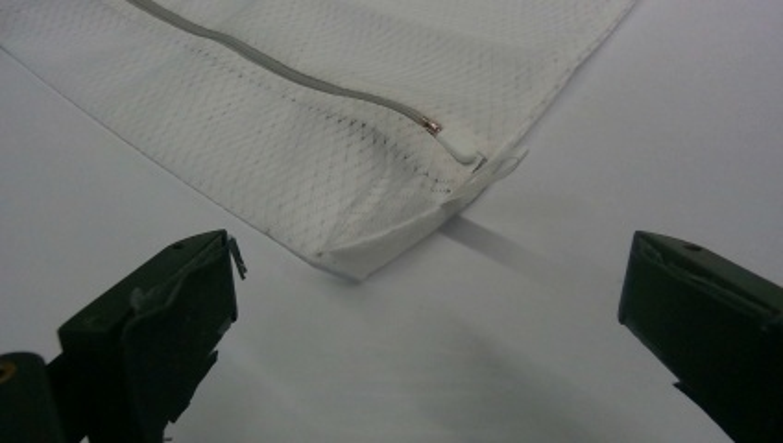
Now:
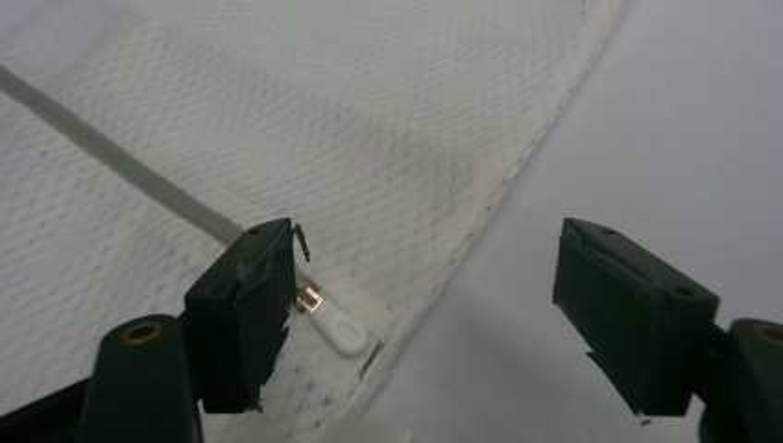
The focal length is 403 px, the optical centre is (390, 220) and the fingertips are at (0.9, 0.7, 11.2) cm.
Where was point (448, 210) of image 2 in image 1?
[527, 88]
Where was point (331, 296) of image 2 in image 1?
[448, 128]
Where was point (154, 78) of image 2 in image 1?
[297, 19]
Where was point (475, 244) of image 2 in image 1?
[548, 107]
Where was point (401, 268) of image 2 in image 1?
[495, 118]
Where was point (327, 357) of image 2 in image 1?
[450, 159]
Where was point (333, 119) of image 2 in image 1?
[434, 39]
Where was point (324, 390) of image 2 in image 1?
[449, 176]
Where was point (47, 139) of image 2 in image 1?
[225, 56]
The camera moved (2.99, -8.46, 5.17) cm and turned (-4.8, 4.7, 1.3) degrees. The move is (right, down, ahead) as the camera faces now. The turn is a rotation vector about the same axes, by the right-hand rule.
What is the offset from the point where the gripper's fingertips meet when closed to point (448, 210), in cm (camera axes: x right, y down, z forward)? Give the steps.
Match in image 1: (527, 88)
Lens distortion: small
With the camera's turn undone = (527, 88) rotated by (4.8, -4.7, -1.3) degrees = (491, 50)
Shift in y = 50 − 210 = -160 px
Pixels from centre = 50 − 220 = -170 px
Depth = (focal length × move down − pixels from centre × move ahead) / shift = (403 × (-8.46) − (-170) × 5.17) / (-160) = (-3409.38 − (-878.9)) / (-160) = -2530.48 / (-160) = 15.8 cm
Right of the camera = (x − centre x) × depth / focal length = (448 − 390) × 15.8 / 403 = 2.3 cm
Down from the camera = (y − centre y) × depth / focal length = (210 − 220) × 15.8 / 403 = -0.4 cm
Offset = (right, down, depth) − fingertips = (2.3, -0.4, 15.8) − (0.9, 0.7, 11.2) = (1.4, -1.1, 4.6) cm
Between the fingers? no
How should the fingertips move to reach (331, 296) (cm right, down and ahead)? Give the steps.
Match in image 1: (448, 128)
Lens distortion: small
With the camera's turn undone = (448, 128) rotated by (4.8, -4.7, -1.3) degrees = (413, 92)
Shift in y = 92 − 296 = -204 px
Pixels from centre = 92 − 220 = -128 px
Depth = (focal length × move down − pixels from centre × move ahead) / shift = (403 × (-8.46) − (-128) × 5.17) / (-204) = (-3409.38 − (-661.76)) / (-204) = -2747.62 / (-204) = 13.5 cm
Right of the camera = (x − centre x) × depth / focal length = (331 − 390) × 13.5 / 403 = -2.0 cm
Down from the camera = (y − centre y) × depth / focal length = (296 − 220) × 13.5 / 403 = 2.5 cm
Offset = (right, down, depth) − fingertips = (-2.0, 2.5, 13.5) − (0.9, 0.7, 11.2) = (-2.9, 1.8, 2.3) cm
Between the fingers? no
